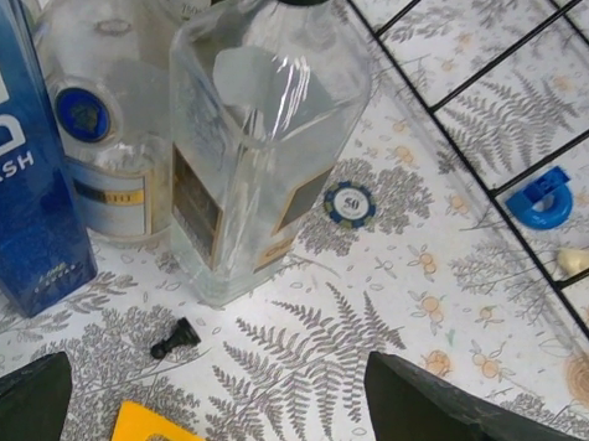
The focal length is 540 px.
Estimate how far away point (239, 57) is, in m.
0.188
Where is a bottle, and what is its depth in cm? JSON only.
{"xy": [270, 78], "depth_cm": 18.9}
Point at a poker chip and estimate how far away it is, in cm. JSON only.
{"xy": [347, 196], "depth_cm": 41.1}
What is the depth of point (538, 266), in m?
0.391
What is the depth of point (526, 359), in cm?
38.2
